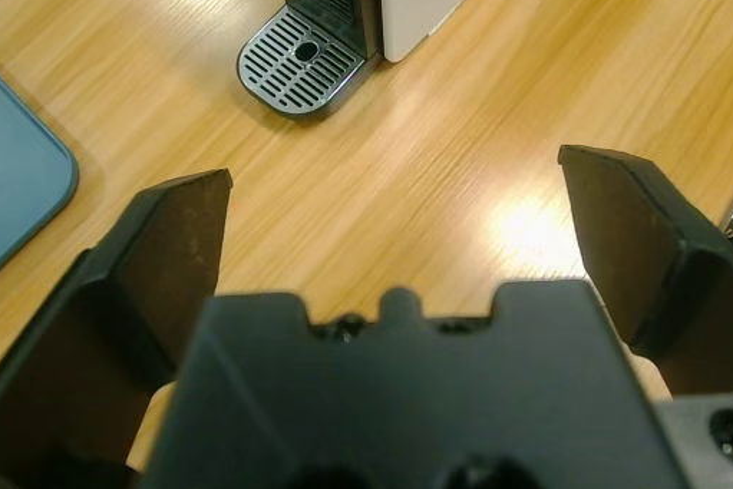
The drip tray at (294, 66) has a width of 3.4in.
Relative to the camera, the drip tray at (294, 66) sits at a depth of 12.8in.
